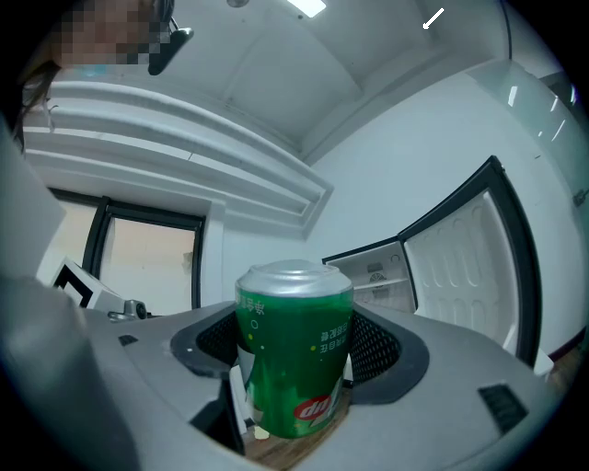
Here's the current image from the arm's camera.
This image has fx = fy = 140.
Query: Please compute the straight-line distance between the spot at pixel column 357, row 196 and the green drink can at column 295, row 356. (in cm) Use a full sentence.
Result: The distance of the spot at pixel column 357, row 196 from the green drink can at column 295, row 356 is about 126.5 centimetres.
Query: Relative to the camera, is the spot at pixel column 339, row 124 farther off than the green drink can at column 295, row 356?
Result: Yep.
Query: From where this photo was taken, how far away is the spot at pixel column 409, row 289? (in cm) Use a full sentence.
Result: The spot at pixel column 409, row 289 has a depth from the camera of 55.6 centimetres.
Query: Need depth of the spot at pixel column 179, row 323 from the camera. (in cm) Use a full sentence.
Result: The spot at pixel column 179, row 323 is at a depth of 4.5 centimetres.
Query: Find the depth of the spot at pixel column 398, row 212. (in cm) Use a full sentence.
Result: The range from the camera to the spot at pixel column 398, row 212 is 83.9 centimetres.
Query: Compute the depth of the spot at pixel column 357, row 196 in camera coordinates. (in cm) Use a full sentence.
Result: The spot at pixel column 357, row 196 appears at a camera distance of 112.3 centimetres.
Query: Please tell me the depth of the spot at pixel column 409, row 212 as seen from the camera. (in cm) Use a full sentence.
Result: The camera depth at the spot at pixel column 409, row 212 is 77.9 centimetres.
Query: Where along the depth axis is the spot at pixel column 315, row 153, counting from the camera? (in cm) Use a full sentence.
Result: From where the picture was taken, the spot at pixel column 315, row 153 is about 168.4 centimetres away.
